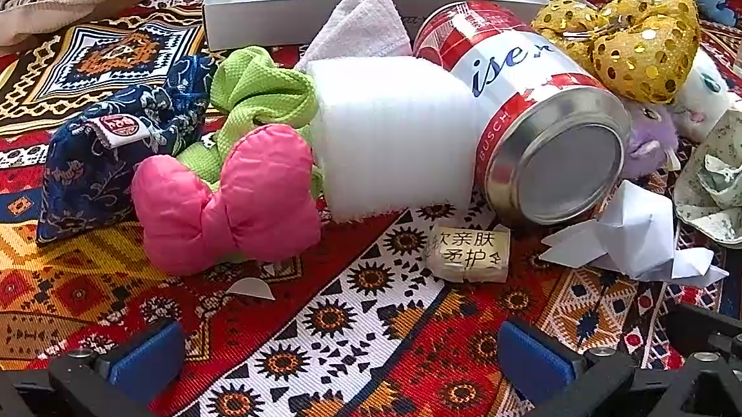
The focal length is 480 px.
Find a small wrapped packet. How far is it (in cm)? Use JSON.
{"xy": [470, 253], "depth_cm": 16.5}
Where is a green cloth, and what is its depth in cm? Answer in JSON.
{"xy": [260, 95], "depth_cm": 16.6}
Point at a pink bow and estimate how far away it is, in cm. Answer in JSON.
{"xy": [228, 202], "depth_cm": 14.7}
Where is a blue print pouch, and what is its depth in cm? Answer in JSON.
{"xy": [115, 144], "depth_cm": 13.6}
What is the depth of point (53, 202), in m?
0.148
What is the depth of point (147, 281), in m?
0.167
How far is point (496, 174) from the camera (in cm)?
16.3
